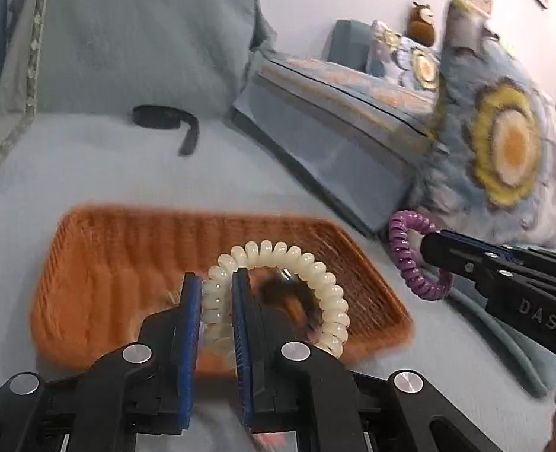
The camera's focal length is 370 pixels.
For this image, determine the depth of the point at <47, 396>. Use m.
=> Roughly 0.056 m from the viewpoint.
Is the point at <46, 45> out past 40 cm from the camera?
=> Yes.
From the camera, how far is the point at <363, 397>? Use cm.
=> It's 6.8 cm away.
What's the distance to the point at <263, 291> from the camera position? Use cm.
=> Depth: 30.7 cm.
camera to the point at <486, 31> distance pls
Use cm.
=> About 40.8 cm.
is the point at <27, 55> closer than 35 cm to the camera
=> No.
